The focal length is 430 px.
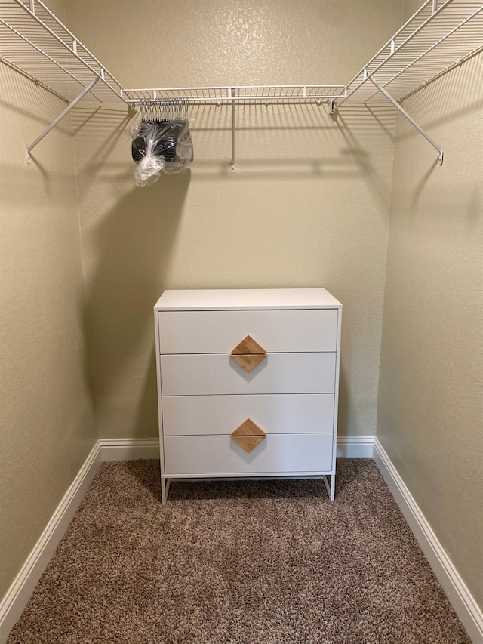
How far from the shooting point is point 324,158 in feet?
6.23

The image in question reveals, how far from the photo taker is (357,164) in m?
1.91

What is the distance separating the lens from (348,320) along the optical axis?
81.6 inches

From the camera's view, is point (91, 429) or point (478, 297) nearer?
point (478, 297)

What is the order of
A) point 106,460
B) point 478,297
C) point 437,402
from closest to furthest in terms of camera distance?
point 478,297
point 437,402
point 106,460

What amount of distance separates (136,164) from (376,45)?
113 centimetres

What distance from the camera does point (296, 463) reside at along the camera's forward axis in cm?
181

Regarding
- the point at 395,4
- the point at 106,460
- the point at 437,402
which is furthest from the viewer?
the point at 106,460

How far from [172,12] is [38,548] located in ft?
6.88

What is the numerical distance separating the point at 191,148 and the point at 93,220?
0.57 metres

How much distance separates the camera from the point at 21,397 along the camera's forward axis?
4.57 feet

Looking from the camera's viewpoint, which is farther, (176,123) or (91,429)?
(91,429)

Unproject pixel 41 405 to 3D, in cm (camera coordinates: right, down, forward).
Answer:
(-71, 30, 154)

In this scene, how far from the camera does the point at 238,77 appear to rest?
5.95ft

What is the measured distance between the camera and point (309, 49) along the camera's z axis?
1.80 metres

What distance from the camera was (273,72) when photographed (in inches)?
71.4

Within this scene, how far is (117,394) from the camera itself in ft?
7.00

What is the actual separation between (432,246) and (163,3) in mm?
1446

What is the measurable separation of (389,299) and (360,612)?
1.23 m

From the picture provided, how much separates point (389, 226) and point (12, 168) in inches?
59.8

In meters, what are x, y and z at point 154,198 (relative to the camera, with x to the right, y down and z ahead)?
(-0.39, -0.55, 1.92)

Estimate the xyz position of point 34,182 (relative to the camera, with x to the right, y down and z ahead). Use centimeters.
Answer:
(-72, -48, 150)

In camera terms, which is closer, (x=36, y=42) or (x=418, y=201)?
(x=36, y=42)
